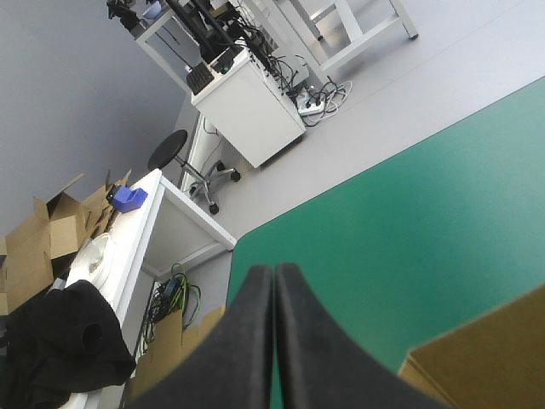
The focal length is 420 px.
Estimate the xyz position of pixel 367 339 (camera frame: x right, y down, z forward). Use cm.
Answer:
(10.6, 16.9, 45.9)

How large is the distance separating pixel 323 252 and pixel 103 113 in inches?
123.46

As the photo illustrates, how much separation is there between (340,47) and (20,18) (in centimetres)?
229.4

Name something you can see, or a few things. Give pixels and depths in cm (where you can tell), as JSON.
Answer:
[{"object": "teal-green tabletop", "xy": [408, 195], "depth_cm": 55.9}, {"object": "brown box", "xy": [484, 357]}]

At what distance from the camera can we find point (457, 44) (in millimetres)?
2243

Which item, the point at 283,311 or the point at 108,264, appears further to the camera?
the point at 108,264

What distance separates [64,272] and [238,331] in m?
1.91

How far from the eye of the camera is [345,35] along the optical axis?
316.1 centimetres

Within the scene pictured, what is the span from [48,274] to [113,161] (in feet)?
5.47

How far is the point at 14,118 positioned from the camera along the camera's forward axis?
269.7cm

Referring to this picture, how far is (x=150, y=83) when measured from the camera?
3.98 m

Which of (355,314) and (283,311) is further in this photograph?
(355,314)

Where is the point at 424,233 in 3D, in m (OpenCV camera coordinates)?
(0.183, 0.059, 0.501)

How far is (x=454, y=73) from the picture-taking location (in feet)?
6.91

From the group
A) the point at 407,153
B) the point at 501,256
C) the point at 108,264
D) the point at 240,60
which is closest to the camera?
the point at 501,256

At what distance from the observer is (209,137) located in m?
3.80

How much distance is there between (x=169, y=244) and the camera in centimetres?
229.0

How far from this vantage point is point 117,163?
3.27 metres
